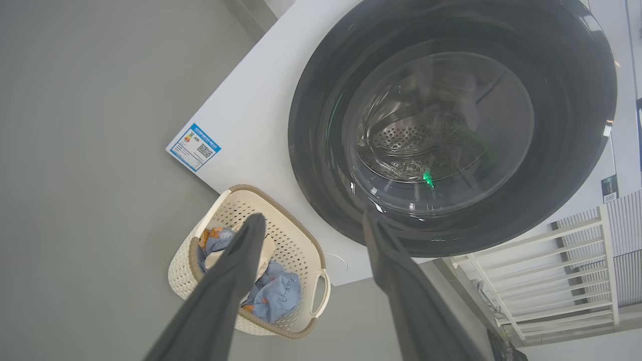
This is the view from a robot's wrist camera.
Range to the white slatted rack located at (x=542, y=261) (metres)? Round it. Answer in JSON. Answer: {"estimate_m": 1.57}
Q: distance between the surface at (x=462, y=88) and the surface at (x=427, y=330) (metres)? Round it. Answer in JSON. Answer: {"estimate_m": 0.42}
In this picture, how far from the camera is the surface at (x=427, y=330) (metres)? Round it. Answer in JSON. Answer: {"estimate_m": 0.07}
What distance separates the surface at (x=560, y=345) from the camera (metres)? Round it. Answer in JSON. Answer: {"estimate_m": 1.96}
Give the 3D distance separating the surface at (x=106, y=251) and the white slatted rack located at (x=542, y=261). In metres, please. Round it. Answer in JSON. Answer: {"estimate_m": 2.17}
